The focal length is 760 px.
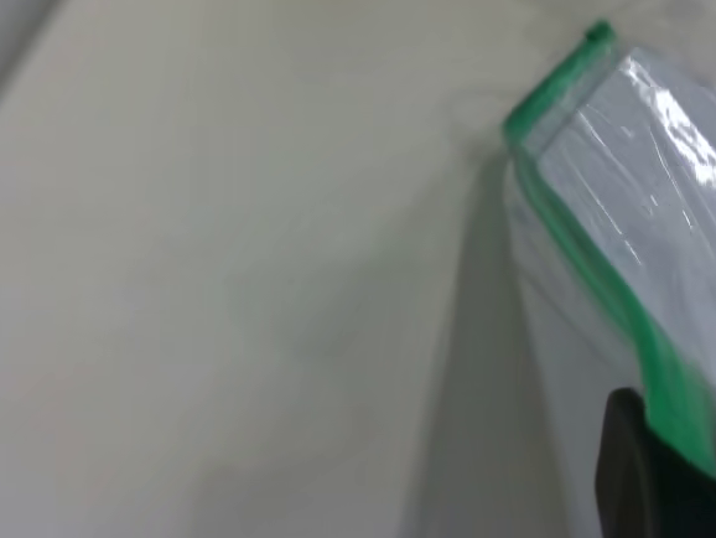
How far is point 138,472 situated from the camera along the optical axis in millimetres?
223

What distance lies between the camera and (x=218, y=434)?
0.232 meters

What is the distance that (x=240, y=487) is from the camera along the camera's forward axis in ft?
0.733

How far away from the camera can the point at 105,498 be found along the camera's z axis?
21.8cm

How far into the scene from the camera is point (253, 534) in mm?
216

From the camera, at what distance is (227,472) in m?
0.225

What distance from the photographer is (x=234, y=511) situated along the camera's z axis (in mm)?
219

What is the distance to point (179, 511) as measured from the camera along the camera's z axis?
0.218 m
